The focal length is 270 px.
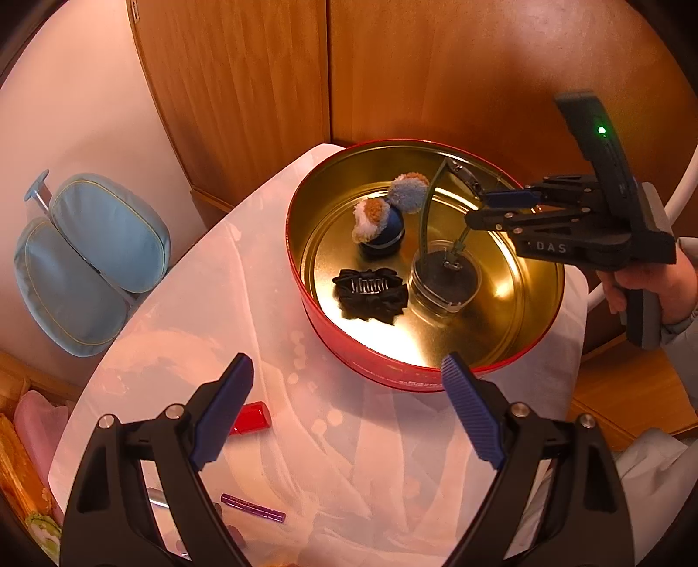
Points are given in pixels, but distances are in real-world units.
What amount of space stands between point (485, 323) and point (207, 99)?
736 mm

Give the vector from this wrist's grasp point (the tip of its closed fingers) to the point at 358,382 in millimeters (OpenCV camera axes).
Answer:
(11, 51, 99)

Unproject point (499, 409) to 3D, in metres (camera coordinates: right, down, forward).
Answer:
(0.049, 0.040, 0.070)

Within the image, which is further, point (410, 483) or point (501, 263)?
point (501, 263)

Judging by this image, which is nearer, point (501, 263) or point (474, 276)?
point (474, 276)

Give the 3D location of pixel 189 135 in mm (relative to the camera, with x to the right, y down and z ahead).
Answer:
(-507, -484, 651)

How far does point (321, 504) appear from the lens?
17.2cm

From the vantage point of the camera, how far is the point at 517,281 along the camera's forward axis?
272 mm

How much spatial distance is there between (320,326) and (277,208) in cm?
19.9

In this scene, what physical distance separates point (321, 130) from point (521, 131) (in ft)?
1.069

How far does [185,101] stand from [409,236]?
0.734m

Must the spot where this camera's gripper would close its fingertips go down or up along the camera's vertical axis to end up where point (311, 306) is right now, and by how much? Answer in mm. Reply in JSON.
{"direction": "up", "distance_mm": 21}

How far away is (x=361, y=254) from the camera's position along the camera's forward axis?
295 mm

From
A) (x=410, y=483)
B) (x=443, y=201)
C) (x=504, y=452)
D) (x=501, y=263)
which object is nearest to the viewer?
(x=504, y=452)

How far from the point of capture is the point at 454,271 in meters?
0.254

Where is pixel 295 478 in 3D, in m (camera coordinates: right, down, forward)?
(-0.044, 0.166, 0.185)

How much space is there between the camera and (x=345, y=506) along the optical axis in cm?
17.1

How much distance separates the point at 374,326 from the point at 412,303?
0.156ft

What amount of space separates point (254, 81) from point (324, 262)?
407 mm

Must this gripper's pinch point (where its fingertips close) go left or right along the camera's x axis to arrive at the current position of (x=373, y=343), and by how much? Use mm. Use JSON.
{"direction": "right", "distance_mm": 25}

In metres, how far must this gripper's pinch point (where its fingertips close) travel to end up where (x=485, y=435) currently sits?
0.079

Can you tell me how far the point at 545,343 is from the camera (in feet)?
0.786

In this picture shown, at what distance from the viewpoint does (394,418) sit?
0.696ft

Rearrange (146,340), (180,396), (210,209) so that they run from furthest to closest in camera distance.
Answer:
(210,209) > (146,340) > (180,396)

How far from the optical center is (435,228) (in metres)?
0.318

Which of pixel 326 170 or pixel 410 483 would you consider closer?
pixel 410 483

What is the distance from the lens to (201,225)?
113.1cm
